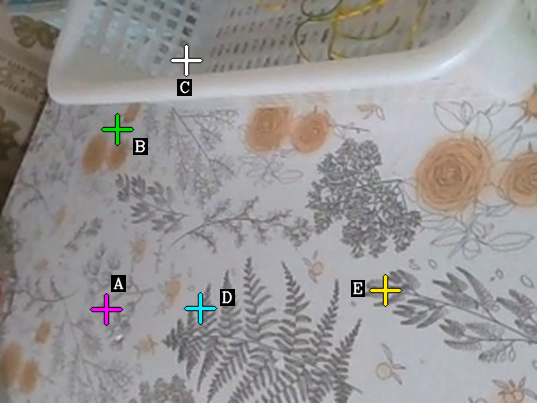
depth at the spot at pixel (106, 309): 20.6in.
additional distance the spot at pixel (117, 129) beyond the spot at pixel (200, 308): 5.8in.
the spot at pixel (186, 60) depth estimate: 21.1in.
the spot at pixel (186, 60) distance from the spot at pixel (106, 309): 7.9in.
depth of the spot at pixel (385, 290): 14.3in.
